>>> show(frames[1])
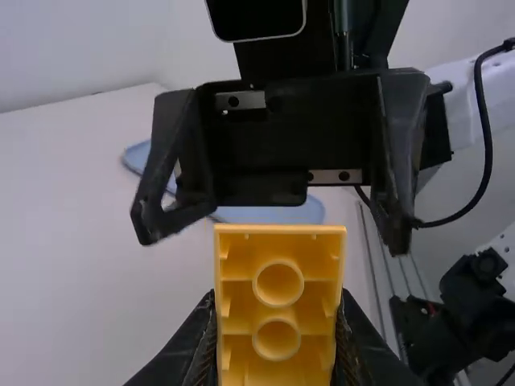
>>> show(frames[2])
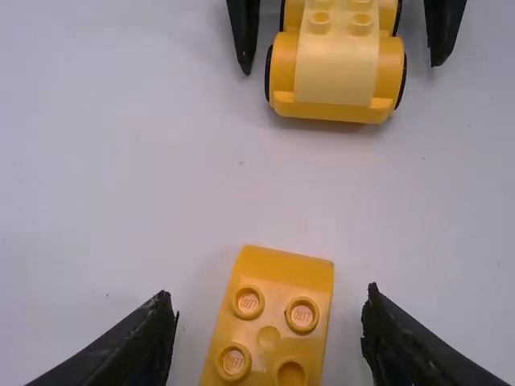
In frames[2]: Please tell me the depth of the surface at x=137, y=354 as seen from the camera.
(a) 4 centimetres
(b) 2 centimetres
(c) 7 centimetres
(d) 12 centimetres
(c)
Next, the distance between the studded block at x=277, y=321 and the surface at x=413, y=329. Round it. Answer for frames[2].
4 centimetres.
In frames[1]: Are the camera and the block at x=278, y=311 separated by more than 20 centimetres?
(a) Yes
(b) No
(b)
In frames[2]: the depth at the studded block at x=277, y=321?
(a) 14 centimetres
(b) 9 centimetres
(b)
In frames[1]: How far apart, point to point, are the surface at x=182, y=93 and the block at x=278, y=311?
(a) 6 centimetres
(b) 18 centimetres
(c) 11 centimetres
(c)
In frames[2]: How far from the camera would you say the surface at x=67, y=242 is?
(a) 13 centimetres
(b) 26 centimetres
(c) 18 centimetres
(a)
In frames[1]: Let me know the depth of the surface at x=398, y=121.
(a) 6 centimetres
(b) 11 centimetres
(b)
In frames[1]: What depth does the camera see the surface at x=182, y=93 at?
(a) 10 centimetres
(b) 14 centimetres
(b)
